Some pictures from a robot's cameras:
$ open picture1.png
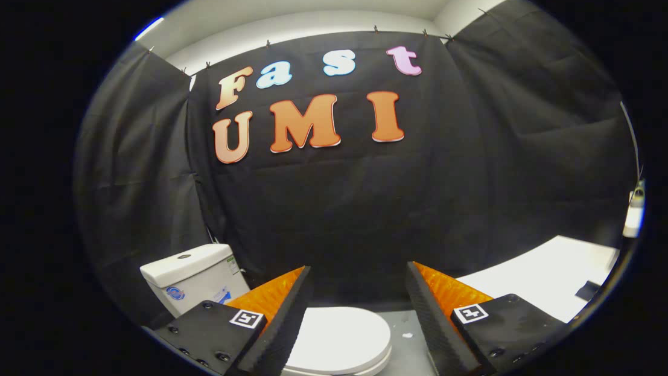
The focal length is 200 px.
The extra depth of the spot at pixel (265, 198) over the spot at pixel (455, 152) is 181 millimeters.
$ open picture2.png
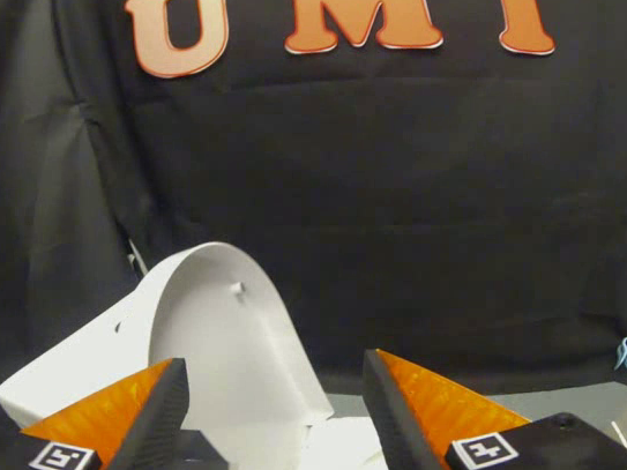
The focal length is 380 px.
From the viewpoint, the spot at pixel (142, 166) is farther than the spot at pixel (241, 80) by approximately 175 millimeters.
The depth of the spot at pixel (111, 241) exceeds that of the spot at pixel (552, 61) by 260 millimeters.
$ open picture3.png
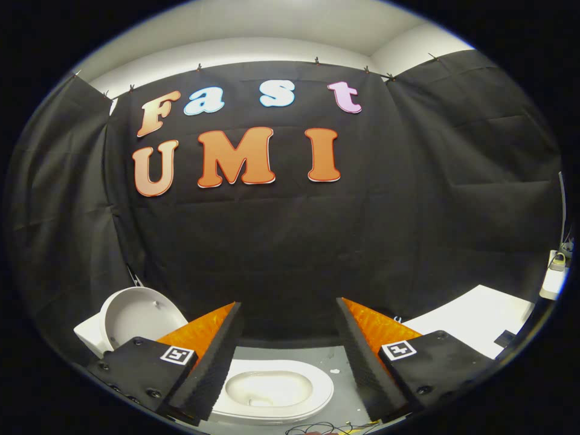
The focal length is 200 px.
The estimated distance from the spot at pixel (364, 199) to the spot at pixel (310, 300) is 698 millimeters.
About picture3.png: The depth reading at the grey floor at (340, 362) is 855 millimeters.
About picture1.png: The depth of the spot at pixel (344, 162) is 999 millimeters.
